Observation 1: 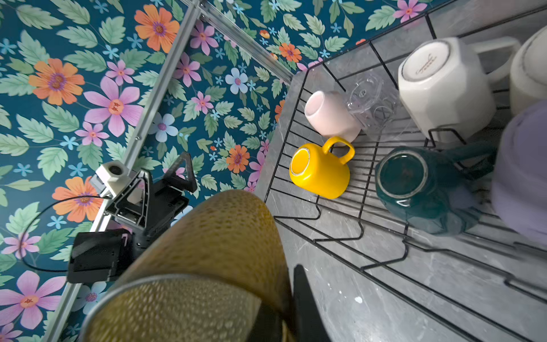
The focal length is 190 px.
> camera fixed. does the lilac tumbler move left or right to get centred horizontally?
left
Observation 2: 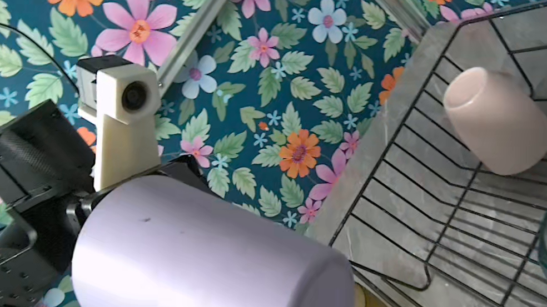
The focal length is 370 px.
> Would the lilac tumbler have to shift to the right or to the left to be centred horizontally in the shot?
right
